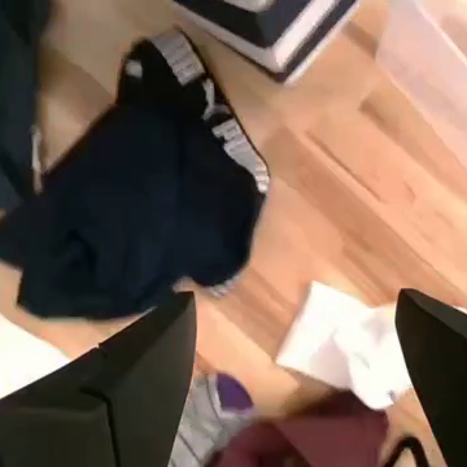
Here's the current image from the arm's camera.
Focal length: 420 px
Find the offset of the white sock at [359, 344] from the fingertip point, expressed in the gripper frame. Report lengths in inches. Tell me briefly. Shift 2.9 in right, 6.5 in down and 8.5 in forward.
